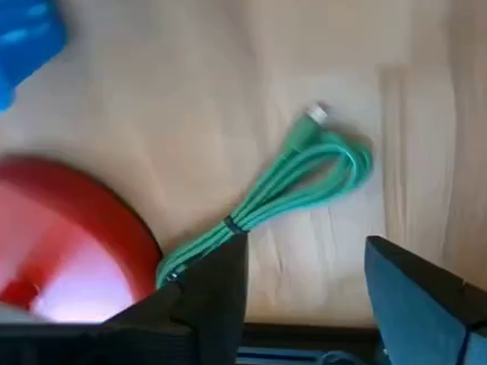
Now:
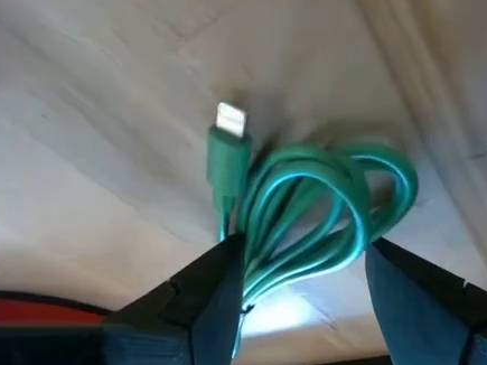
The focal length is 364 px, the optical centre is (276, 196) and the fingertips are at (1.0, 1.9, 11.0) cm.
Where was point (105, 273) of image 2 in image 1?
[163, 178]
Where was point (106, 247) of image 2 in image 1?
[182, 160]
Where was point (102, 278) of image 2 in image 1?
[157, 181]
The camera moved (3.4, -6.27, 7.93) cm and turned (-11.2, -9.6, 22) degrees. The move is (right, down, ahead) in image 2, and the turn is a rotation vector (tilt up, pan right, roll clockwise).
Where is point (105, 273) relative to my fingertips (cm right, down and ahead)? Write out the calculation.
Same point in image 1: (163, 178)
Lens distortion: small
Corrected for the turn = (163, 178) rotated by (11.2, 9.6, -22) degrees = (213, 141)
Disparity in y = 141 − 273 = -132 px
Pixels from centre = 141 − 196 = -55 px
Depth = (focal length × move down − pixels from centre × move ahead) / disparity = (364 × (-6.27) − (-55) × 7.93) / (-132) = (-2282.28 − (-436.15)) / (-132) = -1846.13 / (-132) = 14.0 cm
Right of the camera = (x − centre x) × depth / focal length = (105 − 276) × 14.0 / 364 = -6.6 cm
Down from the camera = (y − centre y) × depth / focal length = (273 − 196) × 14.0 / 364 = 3.0 cm
Offset = (right, down, depth) − fingertips = (-6.6, 3.0, 14.0) − (1.0, 1.9, 11.0) = (-7.6, 1.1, 3.0) cm
Between the fingers? no
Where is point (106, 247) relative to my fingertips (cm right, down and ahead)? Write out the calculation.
Same point in image 1: (182, 160)
Lens distortion: small
Corrected for the turn = (182, 160) rotated by (11.2, 9.6, -22) degrees = (222, 117)
Disparity in y = 117 − 247 = -130 px
Pixels from centre = 117 − 196 = -79 px
Depth = (focal length × move down − pixels from centre × move ahead) / disparity = (364 × (-6.27) − (-79) × 7.93) / (-130) = (-2282.28 − (-626.47)) / (-130) = -1655.81 / (-130) = 12.7 cm
Right of the camera = (x − centre x) × depth / focal length = (106 − 276) × 12.7 / 364 = -5.9 cm
Down from the camera = (y − centre y) × depth / focal length = (247 − 196) × 12.7 / 364 = 1.8 cm
Offset = (right, down, depth) − fingertips = (-5.9, 1.8, 12.7) − (1.0, 1.9, 11.0) = (-6.9, -0.1, 1.7) cm
Between the fingers? no
